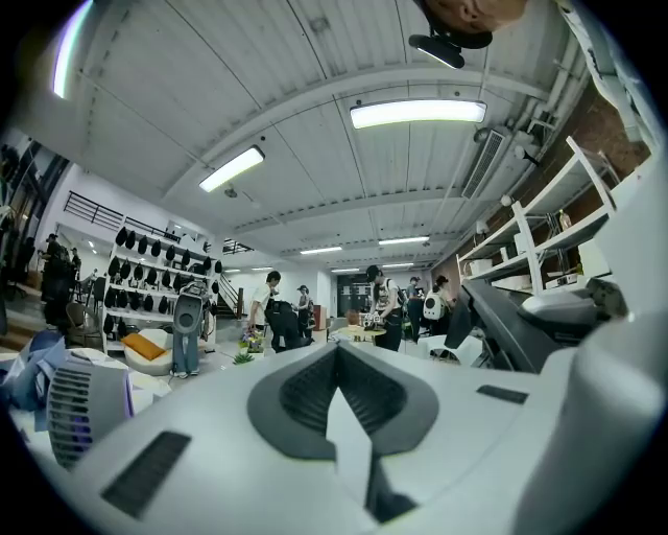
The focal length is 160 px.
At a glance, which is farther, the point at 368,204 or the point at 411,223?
the point at 411,223

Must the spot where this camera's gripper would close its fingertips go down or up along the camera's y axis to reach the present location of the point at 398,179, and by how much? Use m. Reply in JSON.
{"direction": "up", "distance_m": 1.444}

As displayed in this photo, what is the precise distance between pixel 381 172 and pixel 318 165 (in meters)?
0.93

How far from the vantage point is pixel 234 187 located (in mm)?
2258

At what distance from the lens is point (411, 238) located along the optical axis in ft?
11.36

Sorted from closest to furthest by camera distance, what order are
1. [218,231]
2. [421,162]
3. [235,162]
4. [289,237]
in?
[235,162] < [421,162] < [218,231] < [289,237]

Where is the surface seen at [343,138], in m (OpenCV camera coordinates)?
(0.091, -1.545, 1.580)

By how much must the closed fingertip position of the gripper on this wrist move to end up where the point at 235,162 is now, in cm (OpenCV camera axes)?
(-117.0, -126.4, 132.8)

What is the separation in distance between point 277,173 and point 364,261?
339.5cm

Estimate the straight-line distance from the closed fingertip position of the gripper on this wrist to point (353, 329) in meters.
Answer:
1.87

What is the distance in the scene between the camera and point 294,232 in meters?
4.04

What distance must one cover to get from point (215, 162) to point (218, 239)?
2130mm

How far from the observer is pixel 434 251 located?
4.55 meters

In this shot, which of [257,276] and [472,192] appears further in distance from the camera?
[257,276]

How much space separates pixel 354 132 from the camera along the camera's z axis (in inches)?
58.71

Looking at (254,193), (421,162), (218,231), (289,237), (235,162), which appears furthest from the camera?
(289,237)

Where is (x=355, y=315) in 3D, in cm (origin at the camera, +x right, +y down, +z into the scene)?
(23.0, 57.5, 185.1)

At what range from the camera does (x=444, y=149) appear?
1.55 metres

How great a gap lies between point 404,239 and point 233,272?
17.719 ft

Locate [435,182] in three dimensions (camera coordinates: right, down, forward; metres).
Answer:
(1.637, -1.403, 2.165)

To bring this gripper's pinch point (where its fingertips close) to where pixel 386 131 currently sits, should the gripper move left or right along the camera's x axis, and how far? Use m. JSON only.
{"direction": "right", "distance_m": 0.574}

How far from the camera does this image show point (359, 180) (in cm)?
228.5

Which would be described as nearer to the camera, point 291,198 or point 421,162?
point 421,162

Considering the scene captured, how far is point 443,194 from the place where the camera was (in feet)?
7.46

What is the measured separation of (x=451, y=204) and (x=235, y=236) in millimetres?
5111

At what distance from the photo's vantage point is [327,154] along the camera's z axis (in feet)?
5.93

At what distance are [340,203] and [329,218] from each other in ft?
2.11
